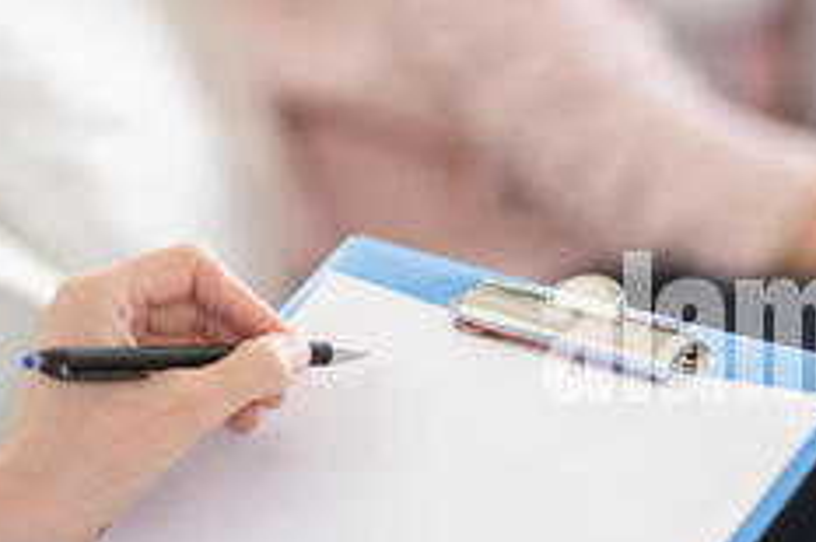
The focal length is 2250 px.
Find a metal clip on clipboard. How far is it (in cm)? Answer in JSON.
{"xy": [583, 326], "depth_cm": 78.8}
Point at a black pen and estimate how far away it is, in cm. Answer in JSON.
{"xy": [152, 361], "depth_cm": 78.1}
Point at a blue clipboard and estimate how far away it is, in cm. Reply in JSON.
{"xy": [730, 365], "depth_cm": 78.6}
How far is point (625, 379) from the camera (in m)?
0.79
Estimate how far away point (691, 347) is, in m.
0.79
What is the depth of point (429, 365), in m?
0.80
